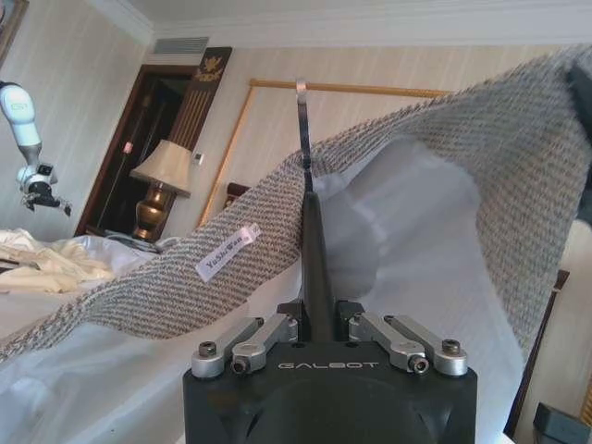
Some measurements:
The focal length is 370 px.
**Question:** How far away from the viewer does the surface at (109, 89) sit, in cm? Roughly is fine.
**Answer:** Approximately 341 cm.

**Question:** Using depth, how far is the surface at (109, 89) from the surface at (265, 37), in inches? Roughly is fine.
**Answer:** Approximately 65 in.

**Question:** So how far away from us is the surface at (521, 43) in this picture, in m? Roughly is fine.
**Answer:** Approximately 1.87 m.

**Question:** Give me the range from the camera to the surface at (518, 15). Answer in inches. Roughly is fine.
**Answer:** Approximately 75 in.

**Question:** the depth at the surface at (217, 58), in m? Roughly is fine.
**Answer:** Approximately 2.98 m.

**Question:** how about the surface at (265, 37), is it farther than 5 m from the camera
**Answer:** Nope.

